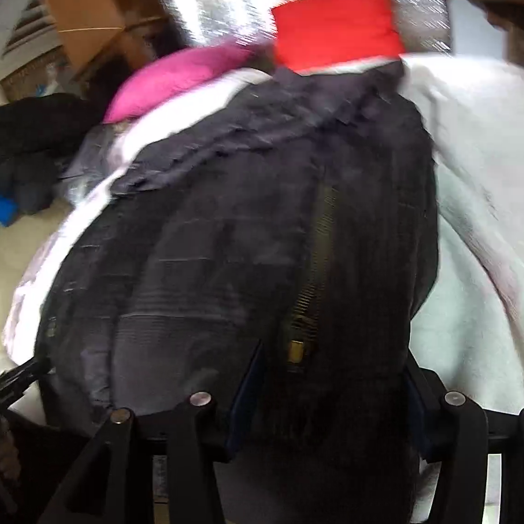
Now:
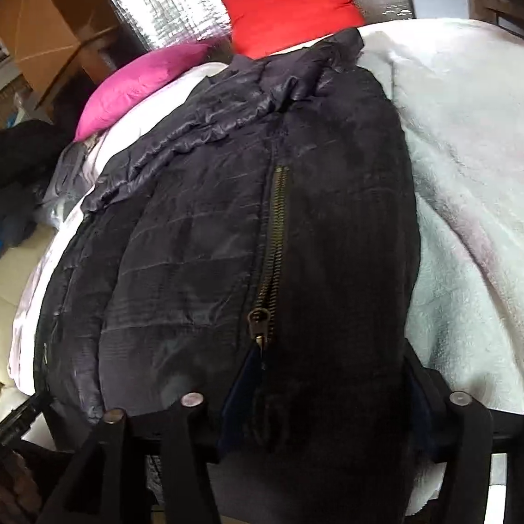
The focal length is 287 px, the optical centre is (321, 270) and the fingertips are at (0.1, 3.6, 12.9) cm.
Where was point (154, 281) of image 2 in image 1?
[191, 275]
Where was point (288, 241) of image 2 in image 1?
[332, 256]
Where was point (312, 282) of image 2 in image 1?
[355, 297]
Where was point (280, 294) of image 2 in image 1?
[322, 305]
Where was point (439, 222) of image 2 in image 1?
[472, 259]
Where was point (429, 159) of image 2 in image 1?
[467, 199]
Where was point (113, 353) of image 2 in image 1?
[135, 338]
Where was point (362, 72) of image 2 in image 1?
[407, 103]
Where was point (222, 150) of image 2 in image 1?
[267, 159]
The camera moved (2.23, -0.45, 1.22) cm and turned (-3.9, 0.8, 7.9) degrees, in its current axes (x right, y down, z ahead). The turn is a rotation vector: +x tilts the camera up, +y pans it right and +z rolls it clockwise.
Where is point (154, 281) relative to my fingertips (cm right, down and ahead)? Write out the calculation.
In image 1: (191, 275)
Lens distortion: too large to triangulate
Depth ≈ 18.2 cm
Right of the camera ≈ -12.1 cm
Down from the camera ≈ 0.8 cm
From the fingertips = (right, down, depth) − fingertips = (-12.1, 0.8, 18.2) − (0.1, 3.6, 12.9) = (-12.2, -2.8, 5.3) cm
If I closed now, would that point be between the fingertips? no
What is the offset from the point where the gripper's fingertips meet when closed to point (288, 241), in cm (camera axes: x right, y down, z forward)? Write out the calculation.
In image 1: (332, 256)
Lens distortion: small
Corrected for the turn = (332, 256) rotated by (3.9, -0.8, -7.9) degrees = (325, 235)
Shift in x = 325 − 288 = 37 px
Pixels from centre = 325 − 321 = 4 px
Depth = (focal length × move right − pixels from centre × move ahead) ÷ shift = (287 × 2.23 − 4 × 1.22) ÷ 37 = (640.01 − 4.88) ÷ 37 = 635.13 ÷ 37 = 17.2 cm
Right of the camera = (x − centre x) × depth ÷ focal length = (288 − 321) × 17.2 ÷ 287 = -2.0 cm
Down from the camera = (y − centre y) × depth ÷ focal length = (241 − 270) × 17.2 ÷ 287 = -1.7 cm
From the fingertips = (right, down, depth) − fingertips = (-2.0, -1.7, 17.2) − (0.1, 3.6, 12.9) = (-2.1, -5.3, 4.3) cm
If I closed now, would that point be between the fingertips? no
